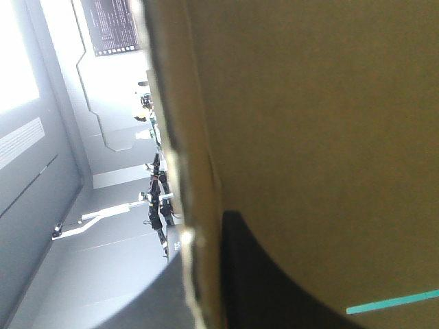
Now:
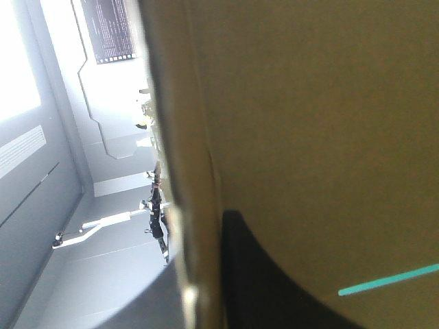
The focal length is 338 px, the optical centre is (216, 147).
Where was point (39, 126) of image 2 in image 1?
[38, 118]
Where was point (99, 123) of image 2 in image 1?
[97, 116]
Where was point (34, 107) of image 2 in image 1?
[33, 100]
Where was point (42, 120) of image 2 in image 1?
[40, 113]
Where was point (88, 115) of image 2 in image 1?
[87, 108]
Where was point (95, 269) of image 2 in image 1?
[95, 260]
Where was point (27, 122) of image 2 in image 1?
[25, 114]
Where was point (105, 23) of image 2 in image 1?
[104, 15]
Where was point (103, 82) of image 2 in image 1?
[102, 74]
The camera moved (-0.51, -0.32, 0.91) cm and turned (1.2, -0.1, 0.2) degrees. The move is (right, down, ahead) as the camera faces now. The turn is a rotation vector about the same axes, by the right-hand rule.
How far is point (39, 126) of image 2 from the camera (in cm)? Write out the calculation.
Same point in image 1: (38, 118)
Lens distortion: small
Corrected for the turn = (38, 118) rotated by (-1.2, 0.1, -0.2) degrees = (39, 126)
Shift in x = 39 − 39 = 0 px, too small to triangulate
Depth ≈ 352.3 cm
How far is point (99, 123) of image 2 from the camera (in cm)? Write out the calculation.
Same point in image 1: (97, 116)
Lens distortion: small
Corrected for the turn = (97, 116) rotated by (-1.2, 0.1, -0.2) degrees = (98, 124)
Shift in x = 98 − 99 = -1 px, too small to triangulate
Depth ≈ 416.5 cm
